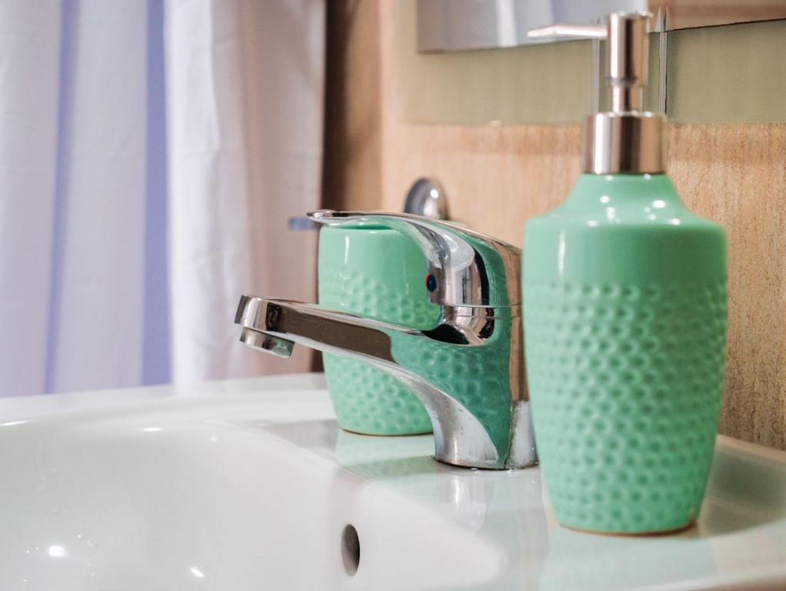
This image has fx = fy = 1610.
What's the end-to-end length of the sink overflow hole, in millimeters?
22
If you measured the green soap dispenser with a tape, what would you get along its longest side, in millimeters?
185
So which is further, the green soap dispenser or the faucet lever handle?
faucet lever handle
I'm curious how long the green ceramic cup is. (Unit: millimeters)
94
the green soap dispenser how wide
(Unit: millimeters)
70
Can you tell me whether the pump nozzle or the green ceramic cup is closer to the camera?
pump nozzle
